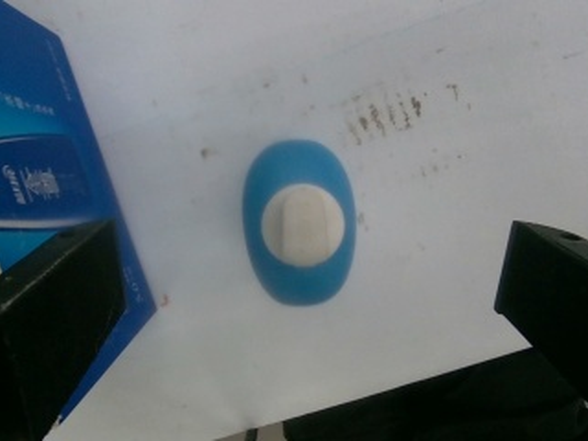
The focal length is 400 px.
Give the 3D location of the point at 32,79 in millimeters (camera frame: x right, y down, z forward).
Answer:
(-173, -93, 252)

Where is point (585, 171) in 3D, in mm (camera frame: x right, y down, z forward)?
(247, -41, 352)

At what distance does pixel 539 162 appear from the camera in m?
0.35

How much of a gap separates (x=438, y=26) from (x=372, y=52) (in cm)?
5.7

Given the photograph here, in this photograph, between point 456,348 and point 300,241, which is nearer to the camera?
point 300,241

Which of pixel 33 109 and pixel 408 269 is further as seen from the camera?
pixel 408 269

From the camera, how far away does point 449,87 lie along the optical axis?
0.34 meters

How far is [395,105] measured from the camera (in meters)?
0.34

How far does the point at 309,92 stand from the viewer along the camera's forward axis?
331 mm

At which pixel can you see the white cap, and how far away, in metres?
(300, 223), 0.147 metres

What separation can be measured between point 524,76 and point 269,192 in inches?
11.17

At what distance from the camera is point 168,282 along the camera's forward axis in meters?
0.35

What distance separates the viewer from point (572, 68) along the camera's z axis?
338mm

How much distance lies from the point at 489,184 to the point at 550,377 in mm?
277

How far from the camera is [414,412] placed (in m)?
0.48

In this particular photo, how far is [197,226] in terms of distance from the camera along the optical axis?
343mm

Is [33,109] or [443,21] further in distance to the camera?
[443,21]

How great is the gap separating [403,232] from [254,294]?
142mm
